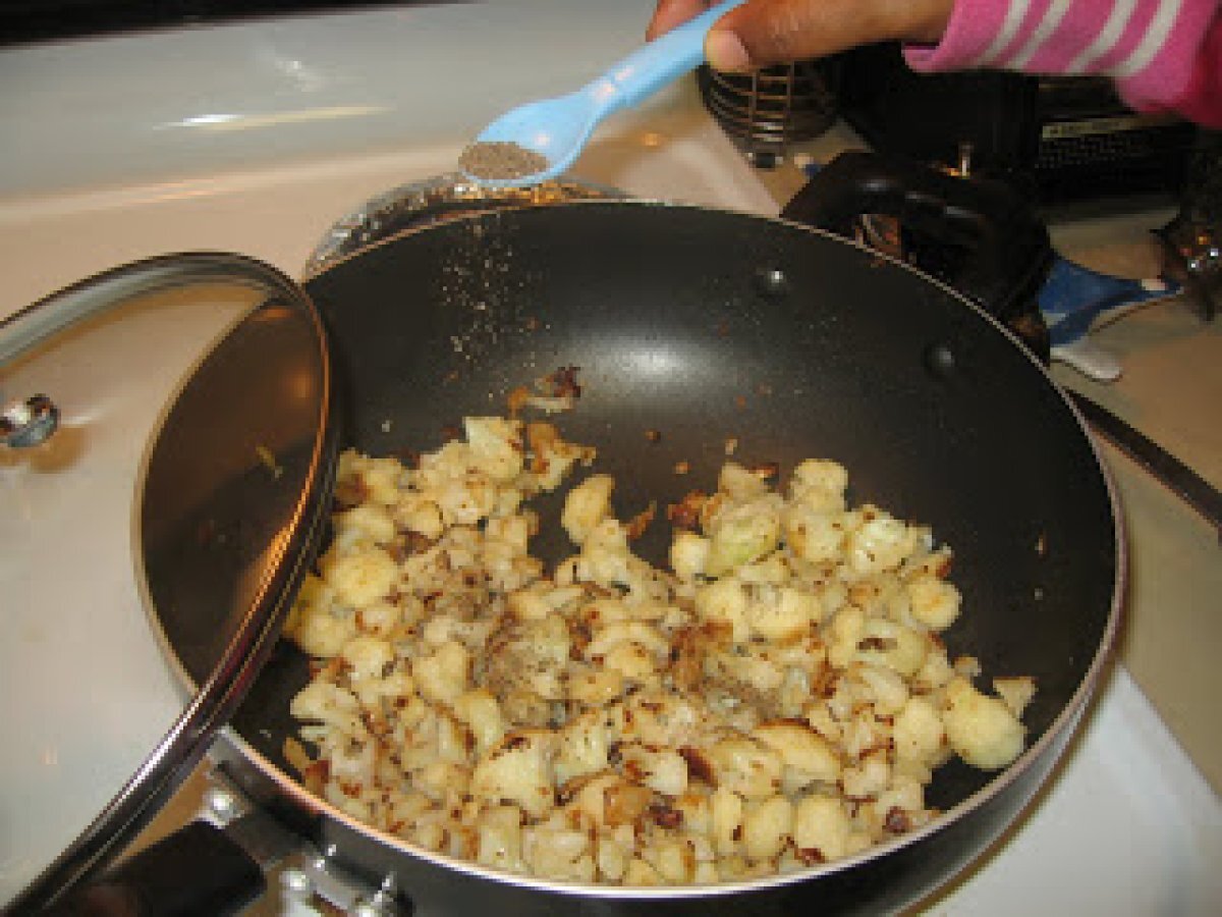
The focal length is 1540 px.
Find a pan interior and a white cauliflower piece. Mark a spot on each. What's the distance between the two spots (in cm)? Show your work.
Pan interior: at (754, 386), depth ~ 50.8 cm
White cauliflower piece: at (980, 726), depth ~ 40.7 cm
Difference across the image ~ 10.7 cm
Depth difference = 50.8 - 40.7 = 10.1 cm
Distance = sqrt(difference across the image**2 + depth difference**2) = sqrt(10.7**2 + 10.1**2) = 14.7 cm
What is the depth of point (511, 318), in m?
0.510
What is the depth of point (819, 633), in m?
0.446
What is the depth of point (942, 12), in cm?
44.4
